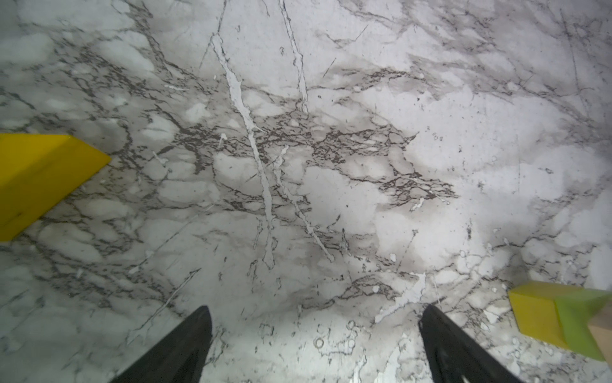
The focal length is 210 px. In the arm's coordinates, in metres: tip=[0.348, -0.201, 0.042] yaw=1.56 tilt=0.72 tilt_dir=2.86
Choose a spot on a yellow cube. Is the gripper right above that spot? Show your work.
Yellow cube: at (532, 297)
Going straight down, the gripper lands at: (298, 300)
Gap right in the picture ≈ 0.163 m
Gap up in the picture ≈ -0.002 m
Picture right, in the arm's axes = (cos(yaw), sin(yaw)) = (cos(1.56), sin(1.56)) = (0.011, 1.000)
Picture up, in the arm's axes = (-sin(yaw), cos(yaw)) = (-1.000, 0.011)
Move = gap right × picture right + gap up × picture up = 0.163 × (0.011, 1.000) + (-0.002) × (-1.000, 0.011) = (0.004, 0.163) m
Target = tip + move = (0.348, -0.201) + (0.004, 0.163) = (0.352, -0.038) m
Distance to move = √(0.004² + 0.163²) = 0.163 m
Lined up (within 0.02 m)? 0.163 ≥ 0.02, so no
